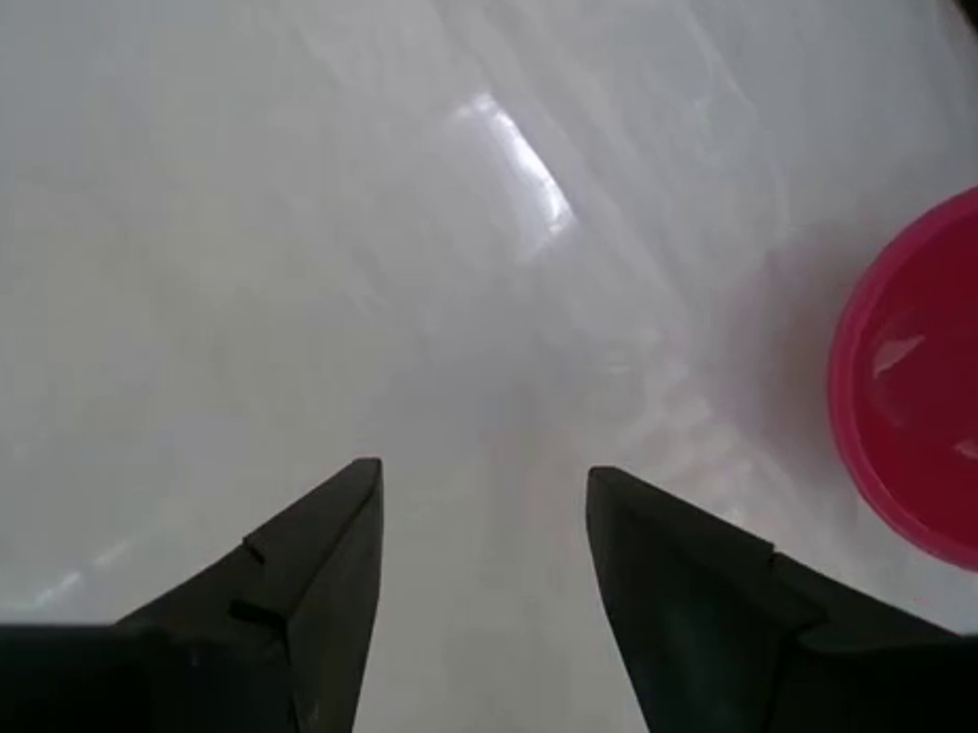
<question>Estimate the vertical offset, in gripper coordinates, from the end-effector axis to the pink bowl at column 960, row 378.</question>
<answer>down 0.9 inches</answer>
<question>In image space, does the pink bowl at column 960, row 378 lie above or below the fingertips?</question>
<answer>above</answer>
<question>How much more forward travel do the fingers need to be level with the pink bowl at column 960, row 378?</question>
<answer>around 4.4 inches</answer>
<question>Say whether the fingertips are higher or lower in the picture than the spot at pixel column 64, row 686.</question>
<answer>higher</answer>
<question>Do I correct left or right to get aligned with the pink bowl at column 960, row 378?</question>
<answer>right</answer>
